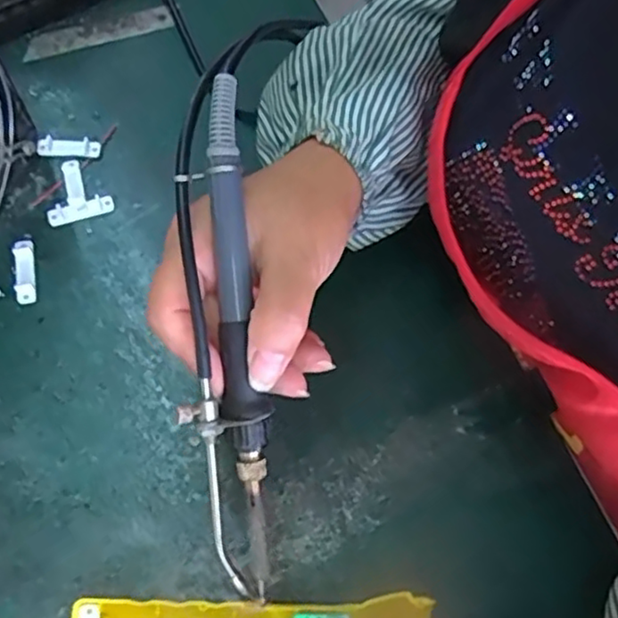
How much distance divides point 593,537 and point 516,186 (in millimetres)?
183

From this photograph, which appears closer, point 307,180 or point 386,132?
point 307,180

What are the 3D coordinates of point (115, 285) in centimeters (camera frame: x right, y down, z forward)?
(-10.8, -1.3, 37.0)

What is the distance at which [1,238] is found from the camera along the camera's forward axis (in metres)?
0.371

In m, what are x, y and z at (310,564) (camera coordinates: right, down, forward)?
(0.001, 0.125, 0.325)

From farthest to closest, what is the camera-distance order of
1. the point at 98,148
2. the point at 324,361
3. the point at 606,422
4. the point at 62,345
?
1. the point at 98,148
2. the point at 62,345
3. the point at 324,361
4. the point at 606,422

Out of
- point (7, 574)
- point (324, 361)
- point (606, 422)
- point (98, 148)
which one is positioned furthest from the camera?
point (98, 148)

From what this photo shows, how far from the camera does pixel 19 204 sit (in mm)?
383

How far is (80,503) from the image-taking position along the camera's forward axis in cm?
32.6

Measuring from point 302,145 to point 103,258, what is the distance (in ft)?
0.460

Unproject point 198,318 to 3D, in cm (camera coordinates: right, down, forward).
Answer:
(-4.3, 0.4, 25.6)

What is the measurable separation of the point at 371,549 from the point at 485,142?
0.201 meters

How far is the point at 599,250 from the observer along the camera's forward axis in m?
0.255

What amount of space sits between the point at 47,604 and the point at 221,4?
1.644ft

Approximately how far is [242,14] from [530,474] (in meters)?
0.480

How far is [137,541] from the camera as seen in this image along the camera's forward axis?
323 millimetres

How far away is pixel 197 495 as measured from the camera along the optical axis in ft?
1.089

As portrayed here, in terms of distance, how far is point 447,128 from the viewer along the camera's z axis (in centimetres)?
30.0

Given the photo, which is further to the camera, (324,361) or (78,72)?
(78,72)

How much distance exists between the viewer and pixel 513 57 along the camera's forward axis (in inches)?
10.50

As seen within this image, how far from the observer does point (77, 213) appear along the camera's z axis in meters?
0.383

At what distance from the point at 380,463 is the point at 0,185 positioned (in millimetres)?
255

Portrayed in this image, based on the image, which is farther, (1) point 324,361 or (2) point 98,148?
(2) point 98,148
